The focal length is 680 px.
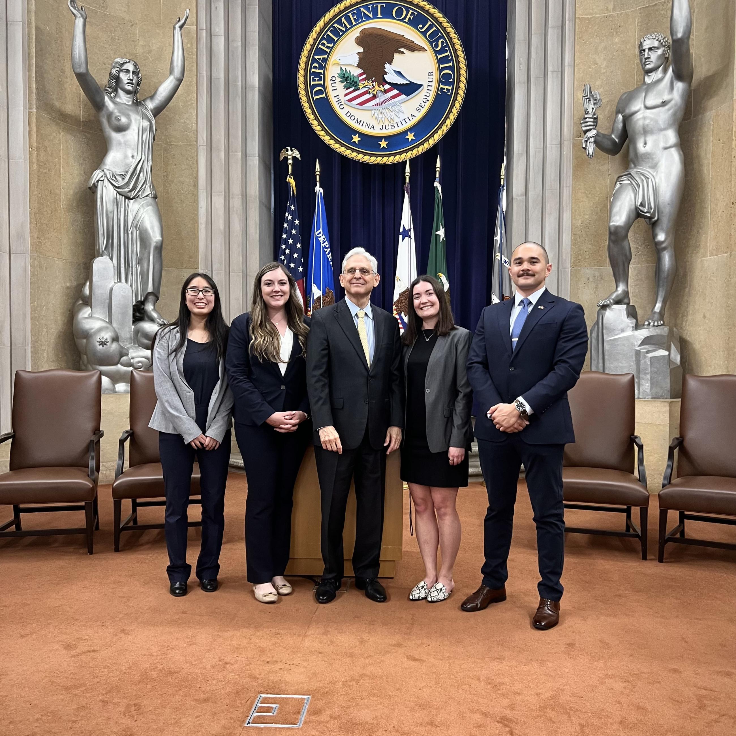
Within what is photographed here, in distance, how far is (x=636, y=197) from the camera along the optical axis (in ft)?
18.5

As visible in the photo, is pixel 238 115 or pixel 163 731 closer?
pixel 163 731

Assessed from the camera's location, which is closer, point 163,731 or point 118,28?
point 163,731

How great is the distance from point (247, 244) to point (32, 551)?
12.3 ft

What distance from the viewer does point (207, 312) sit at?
3.17 meters

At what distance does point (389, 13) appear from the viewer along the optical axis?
6727 millimetres

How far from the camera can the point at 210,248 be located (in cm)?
655

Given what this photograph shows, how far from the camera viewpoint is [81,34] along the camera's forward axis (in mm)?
5441

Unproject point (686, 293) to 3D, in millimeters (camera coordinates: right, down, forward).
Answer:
(2725, -640, 5848)

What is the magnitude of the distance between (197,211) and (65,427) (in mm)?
3007

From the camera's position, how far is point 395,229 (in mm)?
7266

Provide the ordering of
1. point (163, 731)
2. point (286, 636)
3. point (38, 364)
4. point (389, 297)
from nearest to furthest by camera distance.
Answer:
point (163, 731)
point (286, 636)
point (38, 364)
point (389, 297)

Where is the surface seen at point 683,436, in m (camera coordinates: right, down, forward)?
(1.86, 0.40, 4.03)

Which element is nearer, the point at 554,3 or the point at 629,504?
the point at 629,504

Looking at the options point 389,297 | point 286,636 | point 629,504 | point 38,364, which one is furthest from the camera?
point 389,297

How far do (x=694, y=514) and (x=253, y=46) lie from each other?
573 cm

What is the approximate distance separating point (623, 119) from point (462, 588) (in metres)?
4.38

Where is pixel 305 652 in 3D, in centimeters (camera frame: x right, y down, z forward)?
(-23, 106, 256)

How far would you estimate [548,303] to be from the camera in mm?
2822

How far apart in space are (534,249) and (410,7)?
493cm

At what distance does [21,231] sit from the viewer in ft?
18.0

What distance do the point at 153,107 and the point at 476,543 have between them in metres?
4.65

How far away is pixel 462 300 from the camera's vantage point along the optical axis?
7090 millimetres
